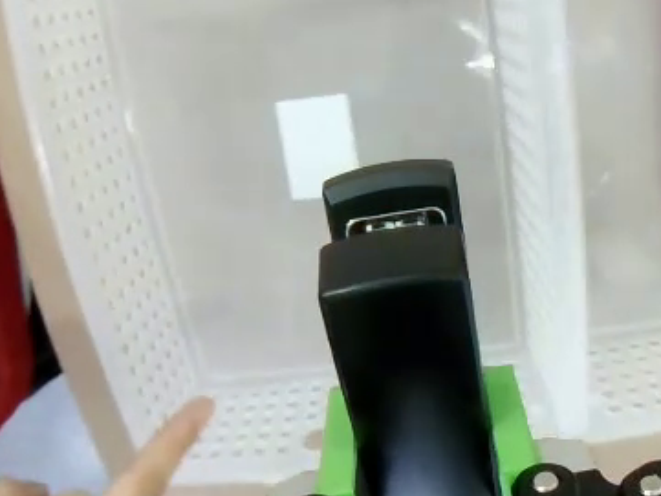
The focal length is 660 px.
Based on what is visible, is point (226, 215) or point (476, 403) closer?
point (476, 403)

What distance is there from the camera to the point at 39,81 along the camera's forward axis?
250 millimetres

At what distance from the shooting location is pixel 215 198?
0.318 m

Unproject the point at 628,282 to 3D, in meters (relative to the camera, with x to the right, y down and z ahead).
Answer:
(0.153, 0.019, 0.318)

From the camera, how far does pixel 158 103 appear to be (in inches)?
11.96

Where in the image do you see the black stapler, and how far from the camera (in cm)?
(407,387), 12.1 cm

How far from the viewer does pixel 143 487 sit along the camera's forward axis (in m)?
0.262

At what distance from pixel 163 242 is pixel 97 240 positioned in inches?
1.79

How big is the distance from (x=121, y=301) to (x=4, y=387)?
175 mm

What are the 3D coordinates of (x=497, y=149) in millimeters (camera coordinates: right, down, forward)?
(77, -46, 300)

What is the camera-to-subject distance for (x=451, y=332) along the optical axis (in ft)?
0.382

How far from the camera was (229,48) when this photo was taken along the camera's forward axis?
0.293 metres

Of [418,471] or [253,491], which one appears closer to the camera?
[418,471]

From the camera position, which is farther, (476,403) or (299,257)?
(299,257)

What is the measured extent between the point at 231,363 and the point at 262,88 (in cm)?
14.4

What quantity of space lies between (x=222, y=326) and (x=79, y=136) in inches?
4.81

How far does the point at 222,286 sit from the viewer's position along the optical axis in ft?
1.092

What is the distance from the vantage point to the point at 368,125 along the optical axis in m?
0.301
